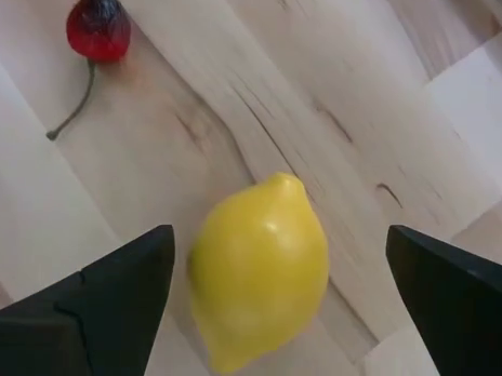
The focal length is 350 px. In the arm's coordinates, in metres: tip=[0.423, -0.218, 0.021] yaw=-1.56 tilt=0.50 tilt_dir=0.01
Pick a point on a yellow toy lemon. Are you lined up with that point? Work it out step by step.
Yellow toy lemon: pixel (260, 270)
Spot straight below the gripper: (292, 239)
Error right in the image ≈ -0.009 m
Error up in the image ≈ -0.009 m
Image right, in the arm's axes = (cos(yaw), sin(yaw)) = (cos(-1.56), sin(-1.56)) = (0.011, -1.000)
Image up, in the arm's axes = (-sin(yaw), cos(yaw)) = (1.000, 0.011)
Move = error right × image right + error up × image up = -0.009 × (0.011, -1.000) + (-0.009) × (1.000, 0.011) = (-0.009, 0.009) m
New position = tip + move = (0.423, -0.218) + (-0.009, 0.009) = (0.414, -0.209) m
Length of the move = √((-0.009)² + 0.009²) = 0.013 m
Lined up (within 0.02 m)? 0.013 < 0.02, so yes
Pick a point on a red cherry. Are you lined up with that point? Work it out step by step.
Red cherry: pixel (98, 27)
Spot straight below the gripper: (292, 239)
Error right in the image ≈ -0.066 m
Error up in the image ≈ 0.074 m
Image right, in the arm's axes = (cos(yaw), sin(yaw)) = (cos(-1.56), sin(-1.56)) = (0.011, -1.000)
Image up, in the arm's axes = (-sin(yaw), cos(yaw)) = (1.000, 0.011)
Move = error right × image right + error up × image up = -0.066 × (0.011, -1.000) + 0.074 × (1.000, 0.011) = (0.073, 0.067) m
New position = tip + move = (0.423, -0.218) + (0.073, 0.067) = (0.496, -0.151) m
Length of the move = √(0.073² + 0.067²) = 0.099 m
Lined up (within 0.02 m)? 0.099 ≥ 0.02, so no
